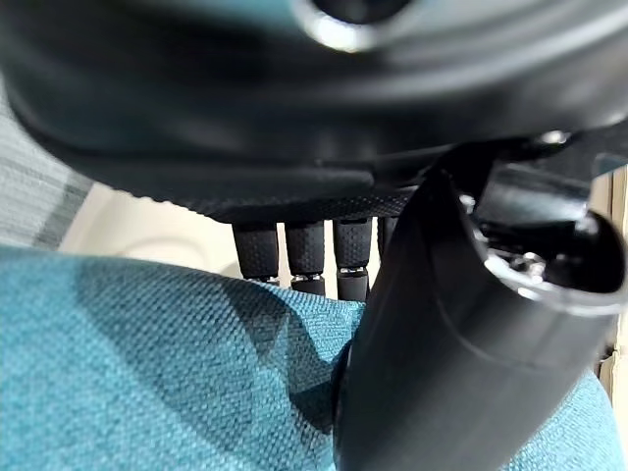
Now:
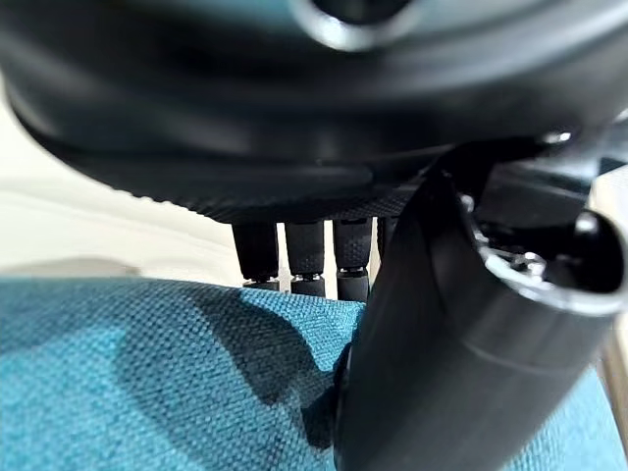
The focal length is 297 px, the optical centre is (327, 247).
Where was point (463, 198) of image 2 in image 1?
on the gripper
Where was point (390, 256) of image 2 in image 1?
on the gripper
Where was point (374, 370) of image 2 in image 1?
on the gripper
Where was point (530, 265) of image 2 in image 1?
on the gripper
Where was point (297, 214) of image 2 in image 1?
on the gripper
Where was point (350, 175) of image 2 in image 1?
on the gripper
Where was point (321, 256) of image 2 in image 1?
on the gripper
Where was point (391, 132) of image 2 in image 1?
on the gripper
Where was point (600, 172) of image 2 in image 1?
on the gripper
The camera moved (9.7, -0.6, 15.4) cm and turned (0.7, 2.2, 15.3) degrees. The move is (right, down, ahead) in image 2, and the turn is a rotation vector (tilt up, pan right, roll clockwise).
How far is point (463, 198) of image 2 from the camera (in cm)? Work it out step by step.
In image 1: it moves with the camera, so can't triangulate
Depth by eye ~ 5.1 cm
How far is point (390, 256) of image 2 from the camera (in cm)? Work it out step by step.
In image 1: it moves with the camera, so can't triangulate
Depth by eye ~ 6.2 cm
